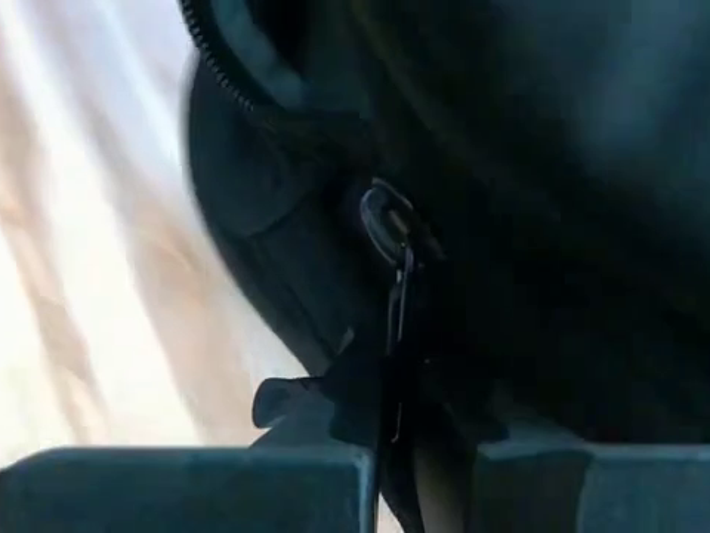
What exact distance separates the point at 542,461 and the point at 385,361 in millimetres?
43

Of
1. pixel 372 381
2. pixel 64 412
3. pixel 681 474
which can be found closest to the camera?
pixel 681 474

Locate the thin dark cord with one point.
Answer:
(395,348)

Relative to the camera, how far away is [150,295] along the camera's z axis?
205mm

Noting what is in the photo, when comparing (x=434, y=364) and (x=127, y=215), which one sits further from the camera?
(x=127, y=215)

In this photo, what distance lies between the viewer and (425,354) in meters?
0.088

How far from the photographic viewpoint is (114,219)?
21.4cm

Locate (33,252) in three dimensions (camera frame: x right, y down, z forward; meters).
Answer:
(-0.143, -0.006, 0.208)

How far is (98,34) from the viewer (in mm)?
243

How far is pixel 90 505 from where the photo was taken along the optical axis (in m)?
0.034

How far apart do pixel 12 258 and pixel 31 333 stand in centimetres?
3.6

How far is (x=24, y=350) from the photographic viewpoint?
7.71 inches

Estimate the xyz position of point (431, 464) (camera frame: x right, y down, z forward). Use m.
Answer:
(0.012, 0.031, 0.075)

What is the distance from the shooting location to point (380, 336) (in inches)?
3.79

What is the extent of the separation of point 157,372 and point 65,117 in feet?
0.440

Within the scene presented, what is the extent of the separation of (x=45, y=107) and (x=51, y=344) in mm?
118

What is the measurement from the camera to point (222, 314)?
203 mm

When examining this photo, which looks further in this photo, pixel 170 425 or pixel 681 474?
pixel 170 425
